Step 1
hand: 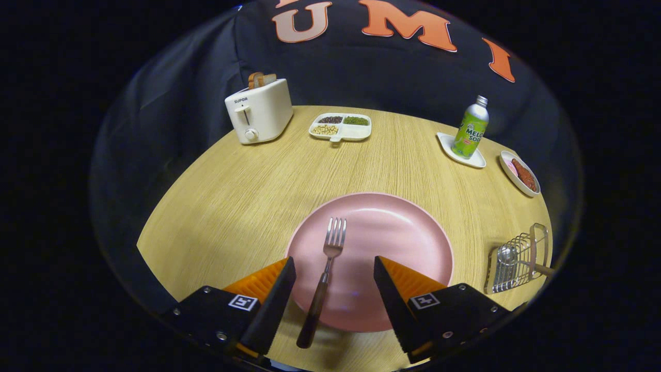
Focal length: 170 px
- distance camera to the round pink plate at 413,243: 199 millimeters
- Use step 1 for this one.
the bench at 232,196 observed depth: 281 millimeters
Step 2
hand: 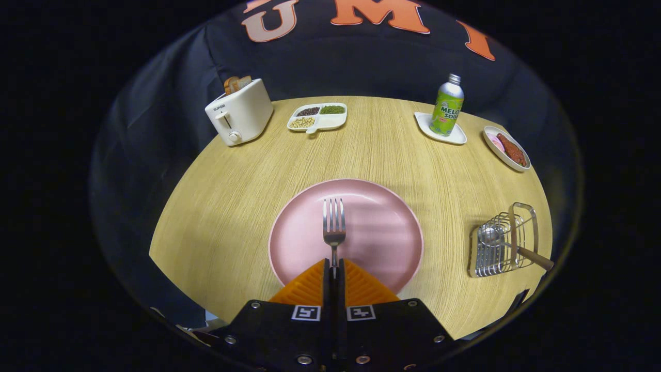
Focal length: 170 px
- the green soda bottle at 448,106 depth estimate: 262 millimeters
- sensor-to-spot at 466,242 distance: 197 millimeters
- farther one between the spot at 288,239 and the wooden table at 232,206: the wooden table at 232,206
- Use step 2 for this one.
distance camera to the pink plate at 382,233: 226 millimeters
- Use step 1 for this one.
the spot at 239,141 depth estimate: 400 millimeters
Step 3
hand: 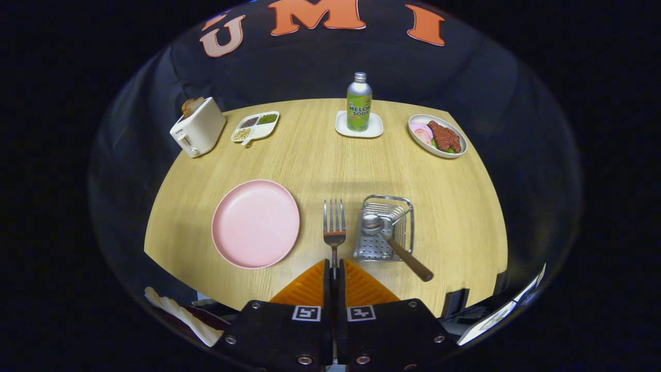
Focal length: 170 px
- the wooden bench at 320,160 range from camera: 403 millimeters
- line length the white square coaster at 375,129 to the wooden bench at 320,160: 194 millimeters
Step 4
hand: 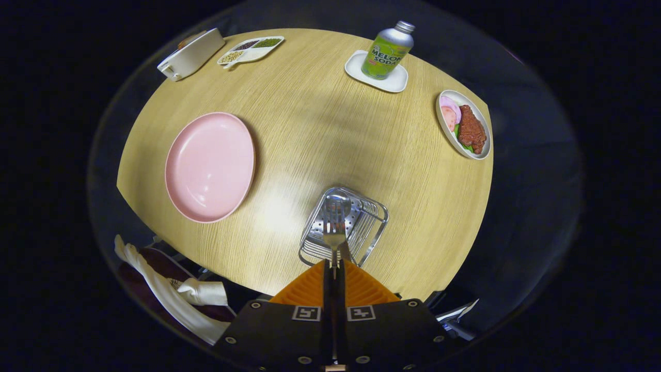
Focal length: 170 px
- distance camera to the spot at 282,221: 266 millimeters
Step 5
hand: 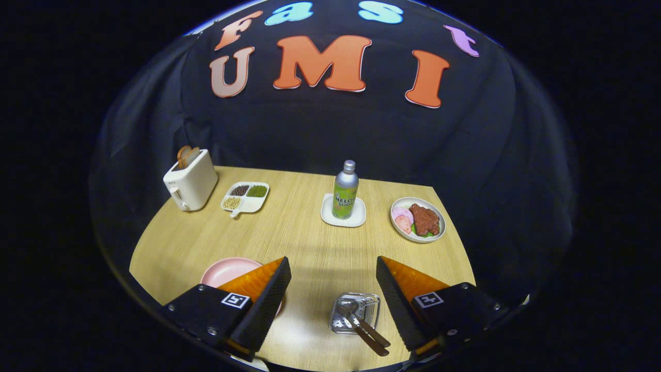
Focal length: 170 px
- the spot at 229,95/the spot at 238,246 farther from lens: the spot at 229,95
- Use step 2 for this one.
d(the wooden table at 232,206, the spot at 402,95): 721 millimeters
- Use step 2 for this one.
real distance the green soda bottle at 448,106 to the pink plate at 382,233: 340 millimeters
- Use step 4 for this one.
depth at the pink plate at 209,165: 241 millimeters
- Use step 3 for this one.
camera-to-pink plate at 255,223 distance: 319 millimeters
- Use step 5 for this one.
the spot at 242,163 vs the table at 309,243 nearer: the table at 309,243
